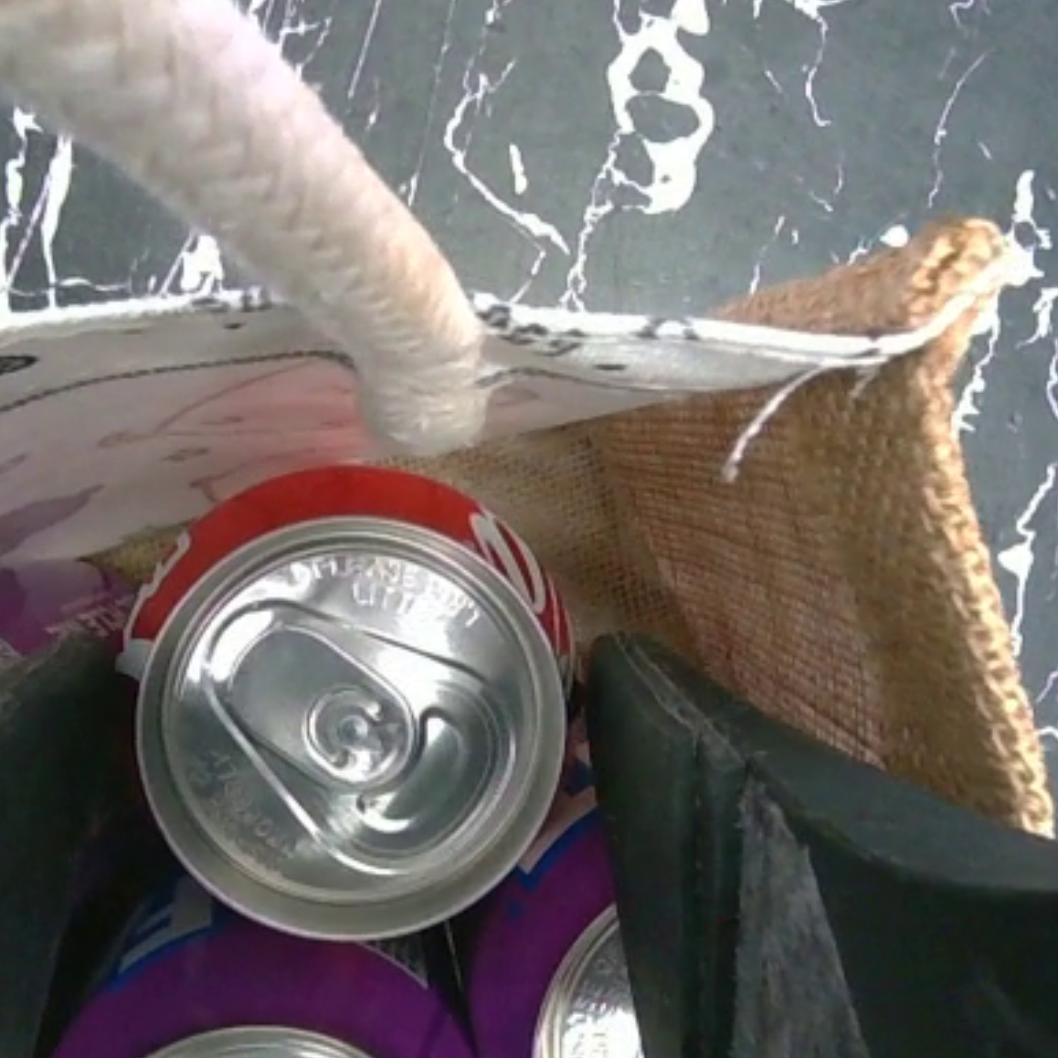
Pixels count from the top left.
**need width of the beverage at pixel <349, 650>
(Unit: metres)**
0.052

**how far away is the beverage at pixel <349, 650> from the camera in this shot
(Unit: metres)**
0.127

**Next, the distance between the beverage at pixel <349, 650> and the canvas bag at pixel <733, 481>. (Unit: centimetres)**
6.2

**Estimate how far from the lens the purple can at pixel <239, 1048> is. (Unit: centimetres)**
13.7

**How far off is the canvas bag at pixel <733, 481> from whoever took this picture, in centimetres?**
15.2

